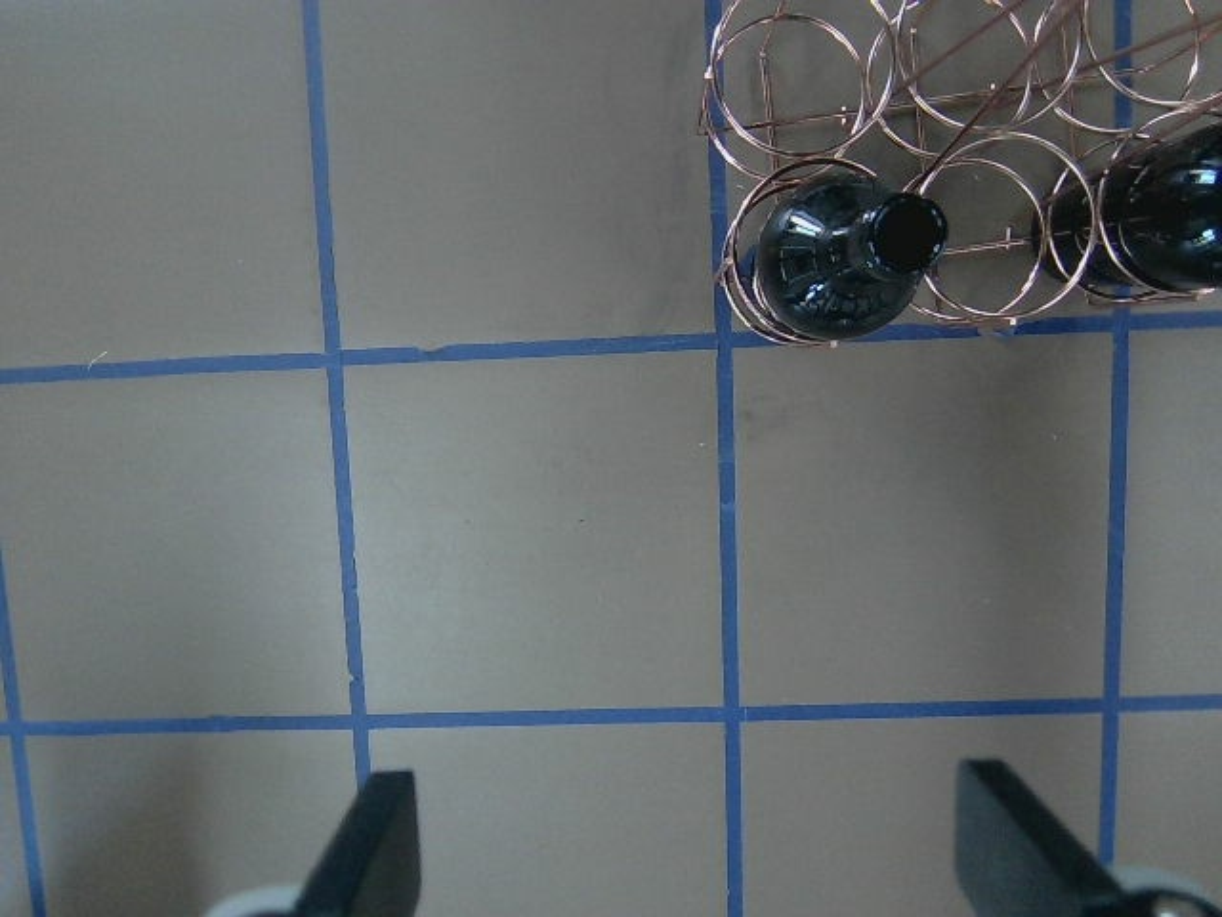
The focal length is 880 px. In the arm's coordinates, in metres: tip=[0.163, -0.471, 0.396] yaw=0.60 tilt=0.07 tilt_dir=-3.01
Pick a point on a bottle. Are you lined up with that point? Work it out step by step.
Bottle: at (821, 256)
Where the gripper would land: (675, 511)
Gap right in the picture ≈ 0.062 m
Gap up in the picture ≈ 0.127 m
Picture right, in the arm's axes = (cos(yaw), sin(yaw)) = (cos(0.60), sin(0.60)) = (0.825, 0.565)
Picture up, in the arm's axes = (-sin(yaw), cos(yaw)) = (-0.565, 0.825)
Move = gap right * picture right + gap up * picture up = 0.062 * (0.825, 0.565) + 0.127 * (-0.565, 0.825) = (-0.021, 0.140) m
Target = tip + move = (0.163, -0.471) + (-0.021, 0.140) = (0.142, -0.331) m
Length of the move = sqrt((-0.021)^2 + 0.140^2) = 0.142 m
Lined up (within 0.02 m)? 0.142 >= 0.02, so no
